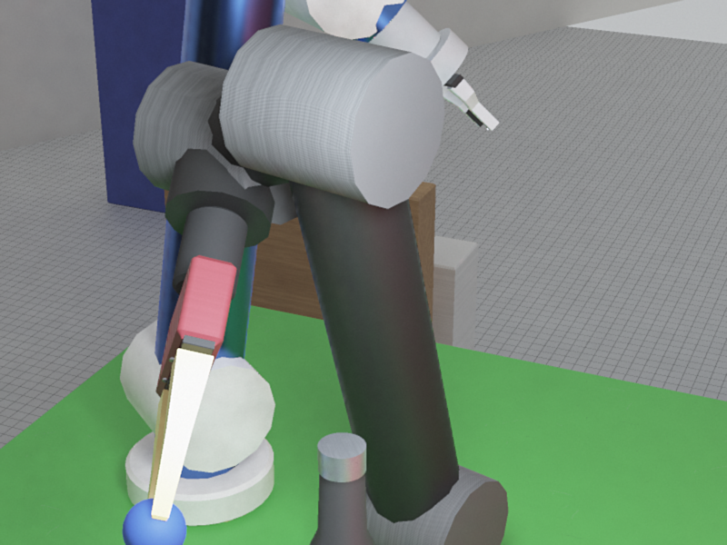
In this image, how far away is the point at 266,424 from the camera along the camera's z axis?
127.3 centimetres

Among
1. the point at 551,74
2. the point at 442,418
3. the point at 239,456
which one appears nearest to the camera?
the point at 442,418

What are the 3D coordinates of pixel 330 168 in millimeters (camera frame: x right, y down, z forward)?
(-21, -64, 846)

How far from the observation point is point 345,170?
2.749 feet

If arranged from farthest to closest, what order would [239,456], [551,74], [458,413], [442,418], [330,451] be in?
[551,74] > [458,413] > [239,456] > [442,418] > [330,451]

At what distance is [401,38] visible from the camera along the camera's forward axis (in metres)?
1.277

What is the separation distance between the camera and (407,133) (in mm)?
870

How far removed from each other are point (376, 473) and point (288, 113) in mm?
332

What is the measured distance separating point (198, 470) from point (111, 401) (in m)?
0.240

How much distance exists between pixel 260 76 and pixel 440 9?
13.246 ft

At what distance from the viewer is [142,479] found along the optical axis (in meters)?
1.284

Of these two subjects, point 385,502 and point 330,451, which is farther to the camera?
point 385,502

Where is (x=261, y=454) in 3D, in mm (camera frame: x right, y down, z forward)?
(-99, 176, 1323)

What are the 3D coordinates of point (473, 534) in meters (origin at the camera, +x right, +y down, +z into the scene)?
(0.088, 0.210, 1.096)

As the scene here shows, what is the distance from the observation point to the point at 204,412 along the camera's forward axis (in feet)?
4.046

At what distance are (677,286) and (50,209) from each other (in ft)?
5.252

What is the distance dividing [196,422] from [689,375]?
1733 millimetres

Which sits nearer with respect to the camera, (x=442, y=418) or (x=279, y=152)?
(x=279, y=152)

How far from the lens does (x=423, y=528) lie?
107.2cm

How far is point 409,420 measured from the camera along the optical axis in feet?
3.327

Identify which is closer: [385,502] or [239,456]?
[385,502]

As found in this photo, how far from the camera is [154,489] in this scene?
892mm

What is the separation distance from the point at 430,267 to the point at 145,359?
1.258m
